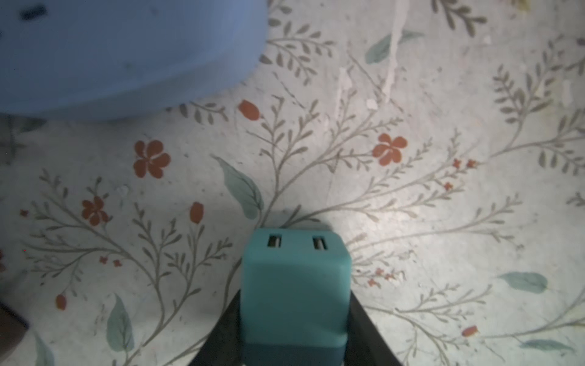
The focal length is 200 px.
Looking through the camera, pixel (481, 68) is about 0.085 metres away.
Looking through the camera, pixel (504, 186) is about 0.093 metres away.
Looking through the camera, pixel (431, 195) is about 0.094 metres away.
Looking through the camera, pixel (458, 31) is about 0.082 metres away.
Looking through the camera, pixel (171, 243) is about 0.097 metres away.
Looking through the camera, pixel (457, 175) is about 0.092 metres away.
